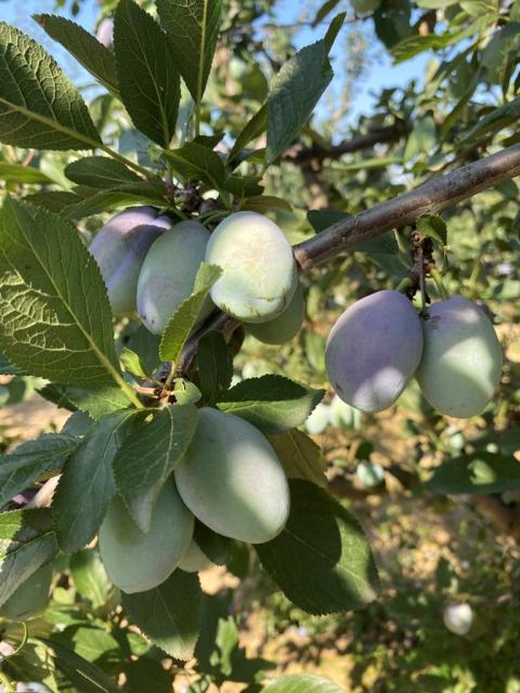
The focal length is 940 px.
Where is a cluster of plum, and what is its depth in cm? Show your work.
Location: (177, 259)
Edge pixels: (90, 248), (300, 289)
Apparent span = √((300 − 90)² + (289 − 248)²) = 214 px
True span ≈ 8.3 cm
Depth = focal length × true span ÷ apparent span = 940 × 8.3 ÷ 214 = 36.5 cm
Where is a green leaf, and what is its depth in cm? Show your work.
Location: (90, 481)
Edge pixels: (62, 549), (118, 412)
Apparent span = √((118 − 62)² + (549 − 412)²) = 148 px
True span ≈ 5.2 cm
Depth = focal length × true span ÷ apparent span = 940 × 5.2 ÷ 148 = 33.0 cm
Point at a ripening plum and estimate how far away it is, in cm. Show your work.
Location: (233, 479)
Edge pixels: (198, 412), (267, 540)
Apparent span = √((267 − 198)² + (540 − 412)²) = 145 px
True span ≈ 5.1 cm
Depth = focal length × true span ÷ apparent span = 940 × 5.1 ÷ 145 = 33.1 cm
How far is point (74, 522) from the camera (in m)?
0.322
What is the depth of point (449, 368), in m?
0.366
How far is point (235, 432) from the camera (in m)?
0.337
